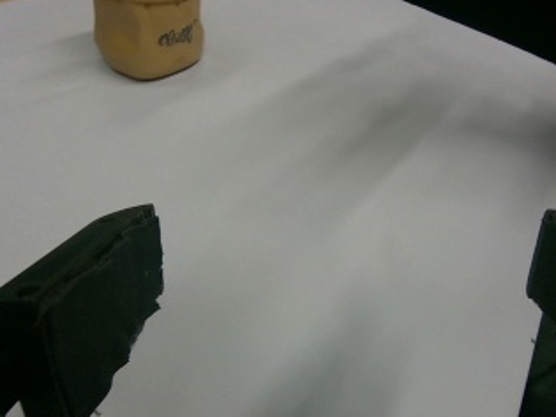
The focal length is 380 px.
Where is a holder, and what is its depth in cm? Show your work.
Position in the image: (147, 32)
Edge pixels: (96, 38), (202, 38)
Size in pixels = 202 - 96 = 106 px
Actual size ≈ 7.9 cm
Distance = focal length * actual size / size in pixels = 380 * 7.9 / 106 = 28.3 cm
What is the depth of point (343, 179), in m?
0.266
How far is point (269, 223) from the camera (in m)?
0.229
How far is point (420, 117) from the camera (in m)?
0.337
